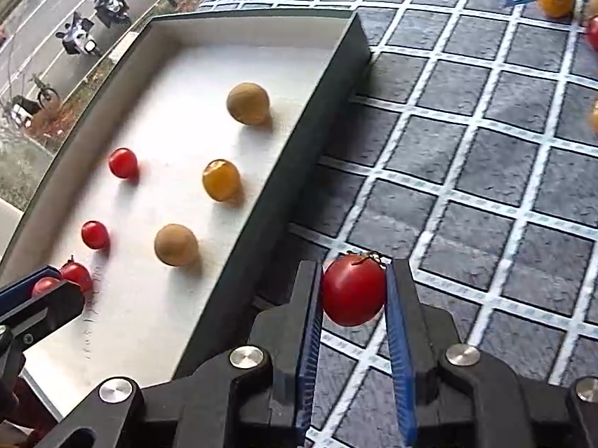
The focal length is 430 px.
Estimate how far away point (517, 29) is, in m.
0.243
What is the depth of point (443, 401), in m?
0.072
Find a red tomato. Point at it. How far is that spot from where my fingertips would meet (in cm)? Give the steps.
Where the fingertips would meet: at (354, 285), depth ≈ 12.9 cm
Red tomato: at (351, 289), depth ≈ 11.4 cm
Ahead = object depth − fingertip depth = 11.4 − 12.9 = -1.5 cm
Right of the fingertips ≈ -0.1 cm
Down from the fingertips ≈ -0.3 cm
Total distance = √(ahead² + right² + down²) = √((-1.5)² + (-0.1)² + (-0.3)²) = 1.5 cm
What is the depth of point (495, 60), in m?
0.236
